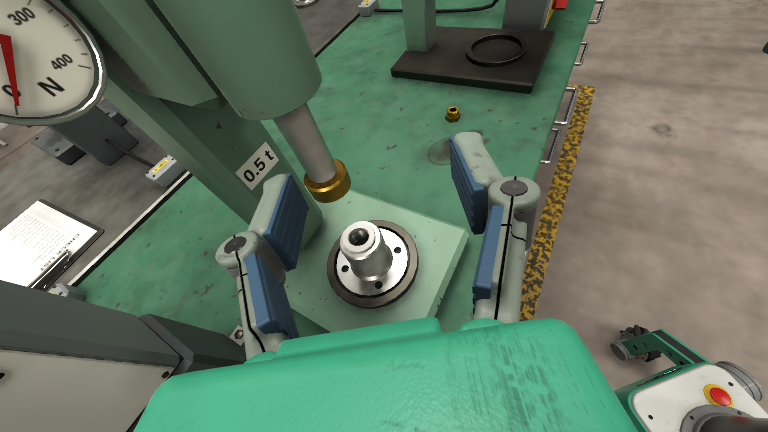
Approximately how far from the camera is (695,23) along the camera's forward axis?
1905mm

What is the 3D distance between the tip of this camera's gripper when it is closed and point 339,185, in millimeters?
117

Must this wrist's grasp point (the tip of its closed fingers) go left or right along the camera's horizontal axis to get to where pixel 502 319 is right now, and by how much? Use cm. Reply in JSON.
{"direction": "right", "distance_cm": 3.2}

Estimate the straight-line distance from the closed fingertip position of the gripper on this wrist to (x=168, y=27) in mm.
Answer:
128

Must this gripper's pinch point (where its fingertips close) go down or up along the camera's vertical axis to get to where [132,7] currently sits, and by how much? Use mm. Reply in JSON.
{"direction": "up", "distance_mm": 81}

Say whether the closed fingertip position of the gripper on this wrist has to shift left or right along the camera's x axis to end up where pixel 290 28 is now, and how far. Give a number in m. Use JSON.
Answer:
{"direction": "left", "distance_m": 0.043}

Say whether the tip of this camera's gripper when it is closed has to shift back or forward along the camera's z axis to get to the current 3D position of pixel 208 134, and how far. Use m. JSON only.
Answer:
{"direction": "forward", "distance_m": 0.129}

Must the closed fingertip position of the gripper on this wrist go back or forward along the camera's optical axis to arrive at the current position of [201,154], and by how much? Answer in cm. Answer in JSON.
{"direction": "forward", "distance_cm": 13.5}

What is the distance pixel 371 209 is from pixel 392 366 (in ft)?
1.386

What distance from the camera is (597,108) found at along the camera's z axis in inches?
65.08

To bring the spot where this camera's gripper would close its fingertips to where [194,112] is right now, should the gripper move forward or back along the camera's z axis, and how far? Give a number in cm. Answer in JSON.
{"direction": "forward", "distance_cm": 11.3}

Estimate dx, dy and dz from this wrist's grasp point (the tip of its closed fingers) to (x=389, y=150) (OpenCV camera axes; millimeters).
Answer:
(16, -122, 447)

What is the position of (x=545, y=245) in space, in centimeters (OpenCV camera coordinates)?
(74.2, 13.6, 126.3)

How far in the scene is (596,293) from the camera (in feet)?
3.666

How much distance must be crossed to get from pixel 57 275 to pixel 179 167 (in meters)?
0.308

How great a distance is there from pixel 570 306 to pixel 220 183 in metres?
1.299

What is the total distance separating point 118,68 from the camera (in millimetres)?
173

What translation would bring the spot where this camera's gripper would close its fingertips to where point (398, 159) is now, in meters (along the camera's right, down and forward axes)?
(0.034, -0.100, 0.428)

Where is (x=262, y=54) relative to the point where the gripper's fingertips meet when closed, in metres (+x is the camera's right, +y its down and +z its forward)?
(-0.055, -0.065, 0.009)

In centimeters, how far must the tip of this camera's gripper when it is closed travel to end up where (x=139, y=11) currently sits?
13.5
